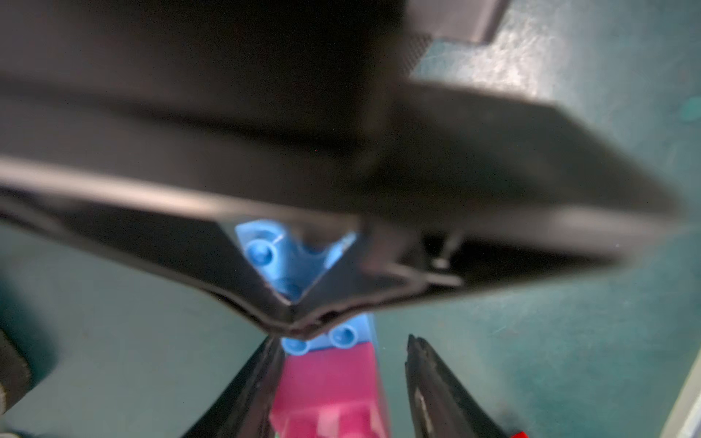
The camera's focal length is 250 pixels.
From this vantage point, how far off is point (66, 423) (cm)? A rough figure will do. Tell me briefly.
I'd estimate 23 centimetres.
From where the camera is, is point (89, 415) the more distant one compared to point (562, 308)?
yes
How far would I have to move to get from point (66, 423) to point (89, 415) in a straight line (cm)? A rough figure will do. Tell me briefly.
They're about 3 centimetres apart.
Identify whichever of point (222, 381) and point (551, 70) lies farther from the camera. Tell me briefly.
Point (222, 381) is farther.
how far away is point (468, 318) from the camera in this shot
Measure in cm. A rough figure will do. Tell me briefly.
It's roughly 17 centimetres from the lens.
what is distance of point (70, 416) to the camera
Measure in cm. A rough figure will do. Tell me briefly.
Its depth is about 23 centimetres.
